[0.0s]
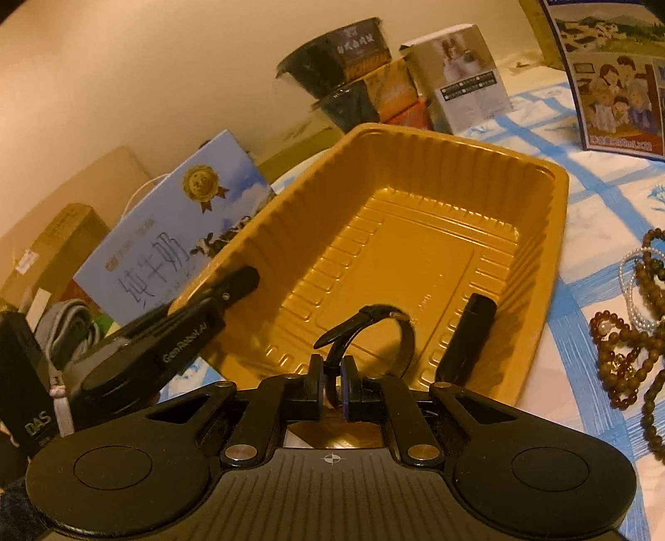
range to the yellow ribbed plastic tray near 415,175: 283 mm.
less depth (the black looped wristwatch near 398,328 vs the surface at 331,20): The black looped wristwatch near 398,328.
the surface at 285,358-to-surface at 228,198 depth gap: 124 mm.
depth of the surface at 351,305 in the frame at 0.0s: 250 mm.
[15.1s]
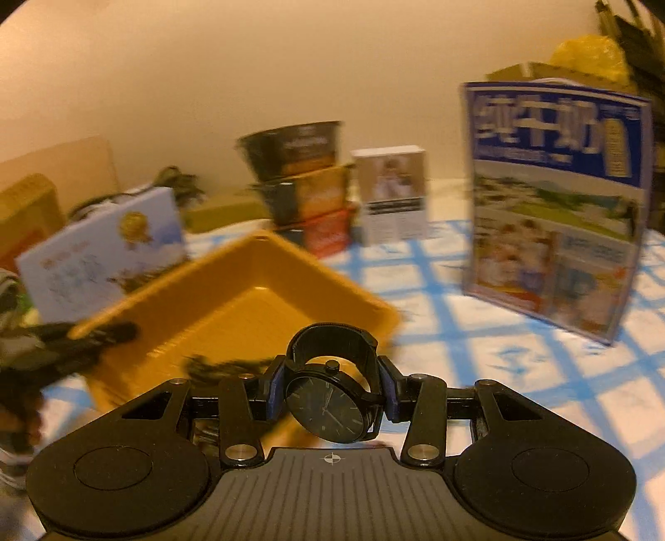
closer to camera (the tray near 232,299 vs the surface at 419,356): The surface at 419,356.
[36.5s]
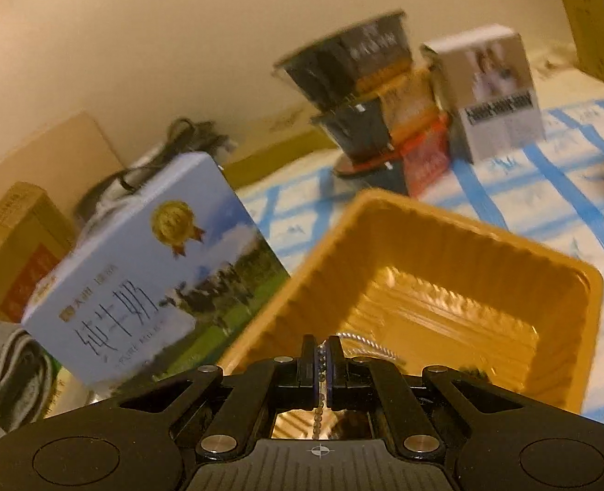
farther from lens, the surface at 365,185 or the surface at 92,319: The surface at 365,185.
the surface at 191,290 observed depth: 352 mm.
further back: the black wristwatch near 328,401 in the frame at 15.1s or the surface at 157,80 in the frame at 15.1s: The surface at 157,80 in the frame at 15.1s.
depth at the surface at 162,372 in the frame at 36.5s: 349 mm.
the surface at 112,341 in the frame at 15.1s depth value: 234 mm.
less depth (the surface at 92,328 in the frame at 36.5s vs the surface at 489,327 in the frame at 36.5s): The surface at 489,327 in the frame at 36.5s.
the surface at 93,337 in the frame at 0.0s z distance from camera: 365 mm.
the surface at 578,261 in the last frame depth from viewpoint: 189 mm.
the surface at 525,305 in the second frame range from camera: 328 mm.
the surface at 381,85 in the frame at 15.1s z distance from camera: 942 mm.
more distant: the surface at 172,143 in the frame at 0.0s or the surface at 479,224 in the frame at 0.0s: The surface at 172,143 in the frame at 0.0s.
